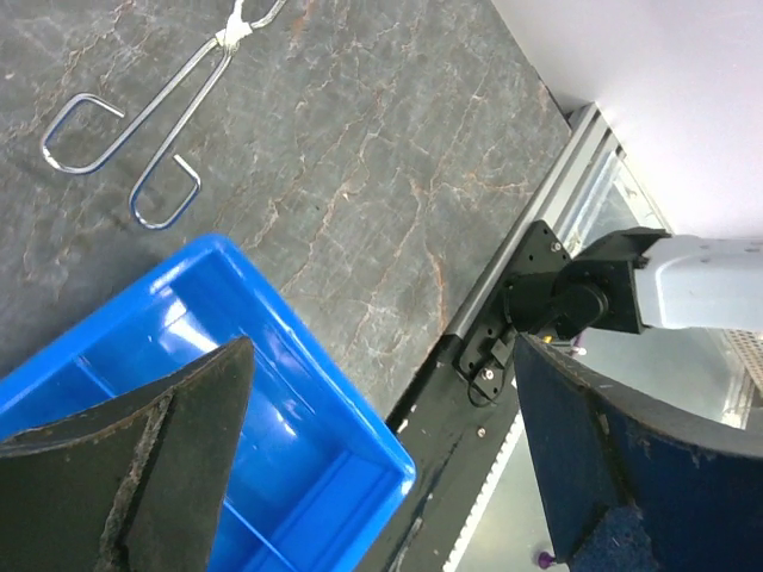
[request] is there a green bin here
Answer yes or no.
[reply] No
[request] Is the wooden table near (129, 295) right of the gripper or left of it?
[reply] I don't see any wooden table in this image.
